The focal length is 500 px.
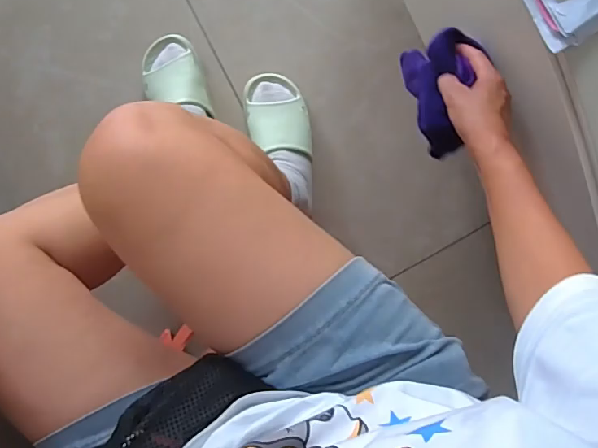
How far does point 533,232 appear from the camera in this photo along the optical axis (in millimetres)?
381

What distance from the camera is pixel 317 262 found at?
37.4 cm

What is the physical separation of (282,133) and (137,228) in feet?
1.353

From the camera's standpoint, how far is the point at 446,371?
40.6cm

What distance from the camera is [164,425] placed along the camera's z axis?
0.345m

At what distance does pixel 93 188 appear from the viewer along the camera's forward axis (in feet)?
1.110

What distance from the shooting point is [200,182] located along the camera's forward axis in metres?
0.330

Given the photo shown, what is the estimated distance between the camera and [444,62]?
0.504 m

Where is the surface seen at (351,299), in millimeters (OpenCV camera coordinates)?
(41, 58, 382)

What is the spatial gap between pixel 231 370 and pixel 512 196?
28.0 cm

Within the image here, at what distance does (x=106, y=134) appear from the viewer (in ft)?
1.113

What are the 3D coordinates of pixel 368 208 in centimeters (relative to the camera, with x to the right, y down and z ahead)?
(11.5, -2.6, 82.6)

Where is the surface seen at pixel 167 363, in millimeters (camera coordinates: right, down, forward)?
(-129, 138, 470)

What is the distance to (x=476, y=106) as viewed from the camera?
462mm
